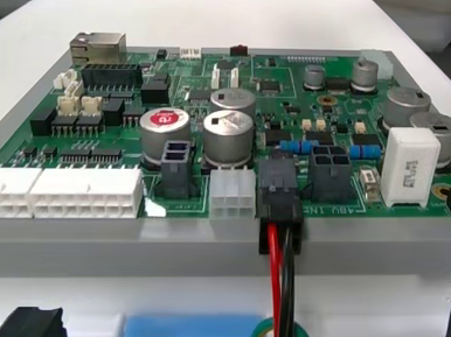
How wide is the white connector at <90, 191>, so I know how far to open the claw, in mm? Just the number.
15
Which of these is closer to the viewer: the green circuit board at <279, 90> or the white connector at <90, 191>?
white connector
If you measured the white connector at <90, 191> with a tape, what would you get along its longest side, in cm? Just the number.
3.2
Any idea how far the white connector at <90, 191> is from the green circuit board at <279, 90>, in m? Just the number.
0.111
